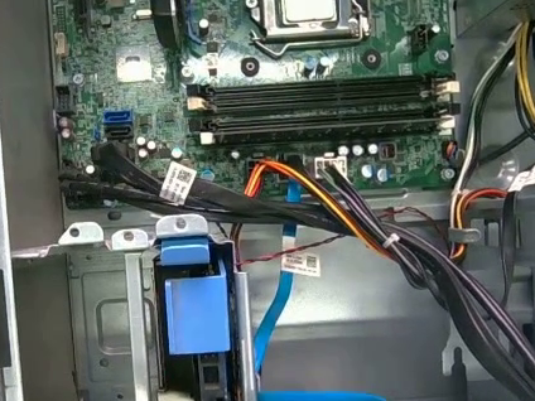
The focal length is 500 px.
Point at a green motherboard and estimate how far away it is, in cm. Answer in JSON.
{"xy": [138, 76], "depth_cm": 30.7}
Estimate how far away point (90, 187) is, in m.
0.262
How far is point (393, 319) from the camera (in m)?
0.333
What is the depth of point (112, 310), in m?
0.327
